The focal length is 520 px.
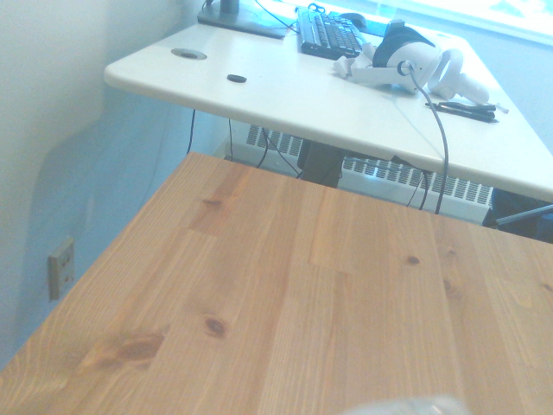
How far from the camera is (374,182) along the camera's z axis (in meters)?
2.541

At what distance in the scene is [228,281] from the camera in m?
0.476

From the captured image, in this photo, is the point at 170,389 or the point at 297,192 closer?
the point at 170,389

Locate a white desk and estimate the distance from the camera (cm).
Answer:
[285, 86], 107.8 cm

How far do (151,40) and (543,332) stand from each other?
1141mm

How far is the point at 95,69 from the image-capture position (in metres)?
1.077

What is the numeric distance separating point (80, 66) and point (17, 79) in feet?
0.662

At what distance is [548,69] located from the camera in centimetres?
212.3

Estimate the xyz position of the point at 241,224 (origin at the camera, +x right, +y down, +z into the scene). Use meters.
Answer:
(-0.035, 0.011, 0.568)

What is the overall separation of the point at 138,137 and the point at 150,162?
15.5 centimetres

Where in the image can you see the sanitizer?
(406, 405)

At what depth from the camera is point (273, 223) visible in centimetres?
58.3

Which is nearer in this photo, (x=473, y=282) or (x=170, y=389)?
(x=170, y=389)

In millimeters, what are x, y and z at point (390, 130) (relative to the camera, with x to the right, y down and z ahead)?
(217, -155, 971)

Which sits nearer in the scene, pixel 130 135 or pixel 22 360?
pixel 22 360

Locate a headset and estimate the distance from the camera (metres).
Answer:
(406, 54), 1.186 metres

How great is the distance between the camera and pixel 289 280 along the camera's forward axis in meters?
0.497

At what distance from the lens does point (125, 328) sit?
1.315 ft

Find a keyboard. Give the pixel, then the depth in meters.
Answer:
(328,33), 1.533 meters

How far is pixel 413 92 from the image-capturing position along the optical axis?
47.70 inches

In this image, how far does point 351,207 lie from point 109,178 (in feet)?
2.656
